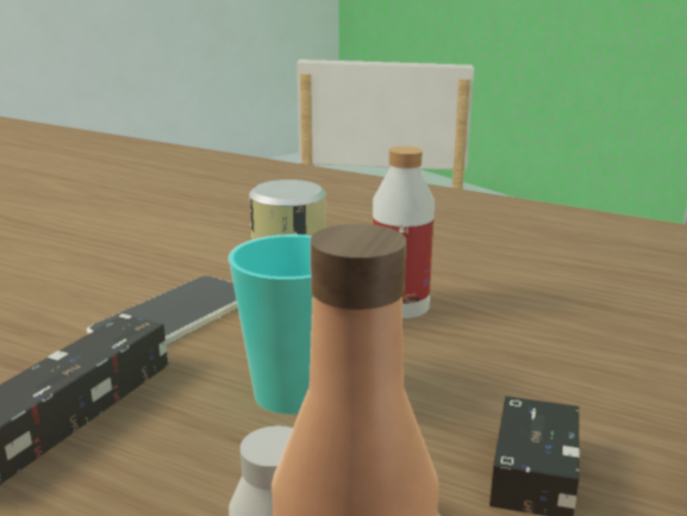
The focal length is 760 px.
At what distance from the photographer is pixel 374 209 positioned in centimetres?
68.8

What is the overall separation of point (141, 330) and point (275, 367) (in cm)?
12.6

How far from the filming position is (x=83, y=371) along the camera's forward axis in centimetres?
54.1

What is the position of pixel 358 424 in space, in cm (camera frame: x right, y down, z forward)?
(0.5, 5.4, 24.2)

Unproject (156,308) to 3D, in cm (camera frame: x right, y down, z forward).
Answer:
(-17.1, 4.6, 70.7)

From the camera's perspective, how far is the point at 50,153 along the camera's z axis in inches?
49.78

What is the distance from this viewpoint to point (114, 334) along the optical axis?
1.944 ft

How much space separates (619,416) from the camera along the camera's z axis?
1.808 ft

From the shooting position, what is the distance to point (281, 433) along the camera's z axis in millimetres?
348

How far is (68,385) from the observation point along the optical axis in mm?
525

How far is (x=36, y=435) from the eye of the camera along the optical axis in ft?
1.661

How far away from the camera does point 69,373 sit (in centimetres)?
53.8

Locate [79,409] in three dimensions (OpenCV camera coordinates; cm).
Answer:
(-18.4, 10.6, 53.8)
